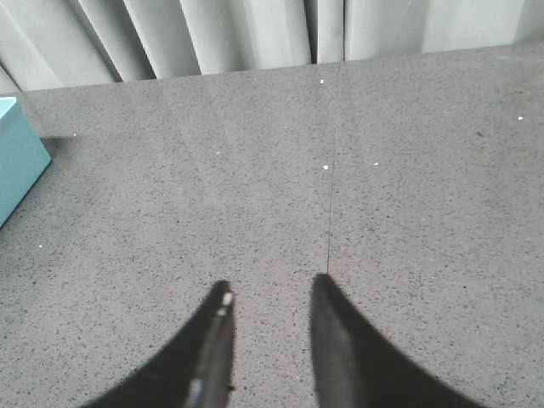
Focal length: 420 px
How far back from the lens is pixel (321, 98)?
59.6 centimeters.
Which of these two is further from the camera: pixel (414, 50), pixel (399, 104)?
I think pixel (414, 50).
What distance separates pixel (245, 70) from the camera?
The depth is 72.0 centimeters.
